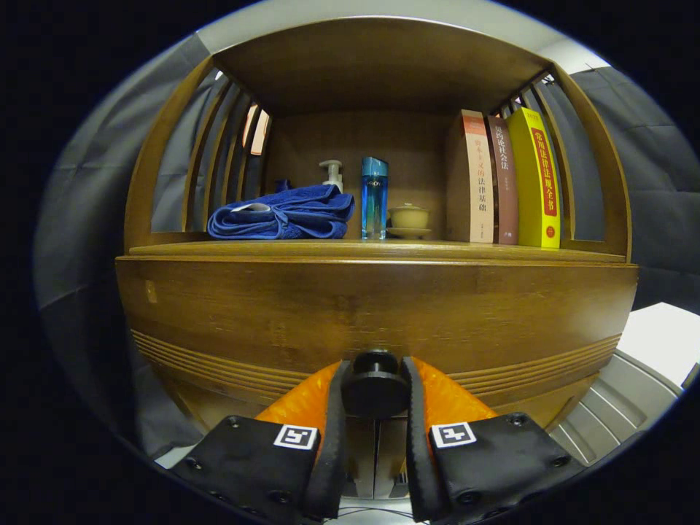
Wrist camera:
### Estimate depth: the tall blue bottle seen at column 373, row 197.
Somewhere near 17.9 in.

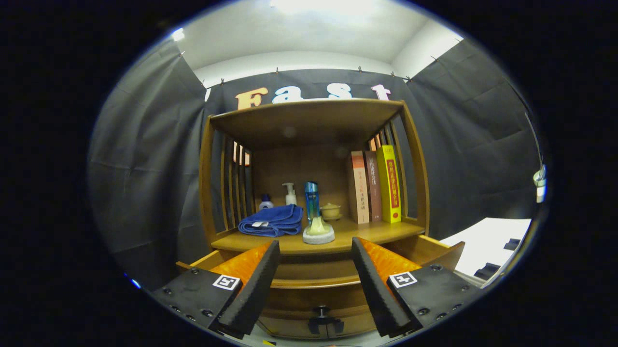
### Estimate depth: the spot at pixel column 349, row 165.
Somewhere near 22.7 in.

